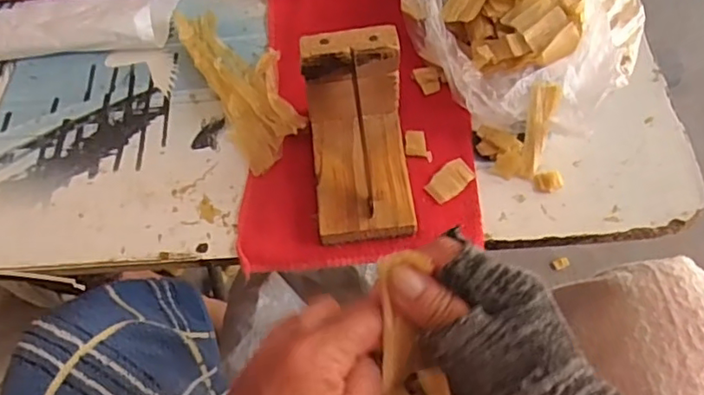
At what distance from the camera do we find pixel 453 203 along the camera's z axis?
0.38 metres

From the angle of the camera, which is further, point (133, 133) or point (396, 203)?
point (133, 133)

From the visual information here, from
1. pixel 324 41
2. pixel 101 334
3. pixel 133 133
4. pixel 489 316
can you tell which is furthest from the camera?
pixel 133 133

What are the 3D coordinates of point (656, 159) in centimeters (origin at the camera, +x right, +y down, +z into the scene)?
(20.1, -2.5, 38.9)

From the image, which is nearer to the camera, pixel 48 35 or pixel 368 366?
pixel 368 366

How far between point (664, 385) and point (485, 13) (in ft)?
0.88

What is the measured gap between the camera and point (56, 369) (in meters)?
0.37

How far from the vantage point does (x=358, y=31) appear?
35.9 centimetres

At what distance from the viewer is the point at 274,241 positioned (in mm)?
375

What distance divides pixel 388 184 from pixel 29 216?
0.809 feet

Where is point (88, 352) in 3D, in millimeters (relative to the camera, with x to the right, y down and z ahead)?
(-170, 100, 381)

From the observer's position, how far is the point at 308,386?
0.24 meters

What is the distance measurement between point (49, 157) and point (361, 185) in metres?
0.23

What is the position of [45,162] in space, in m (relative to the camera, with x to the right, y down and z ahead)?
(-0.222, -0.025, 0.428)

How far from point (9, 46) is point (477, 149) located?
0.38 metres

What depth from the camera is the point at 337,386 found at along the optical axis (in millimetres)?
250

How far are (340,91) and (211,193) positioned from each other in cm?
11.3

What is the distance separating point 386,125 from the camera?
1.308 ft

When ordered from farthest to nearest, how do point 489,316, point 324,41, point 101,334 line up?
1. point 101,334
2. point 324,41
3. point 489,316

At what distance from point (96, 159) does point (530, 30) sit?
12.54 inches

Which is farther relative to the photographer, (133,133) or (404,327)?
(133,133)

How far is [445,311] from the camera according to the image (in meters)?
0.26

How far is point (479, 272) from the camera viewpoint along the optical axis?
0.853 feet
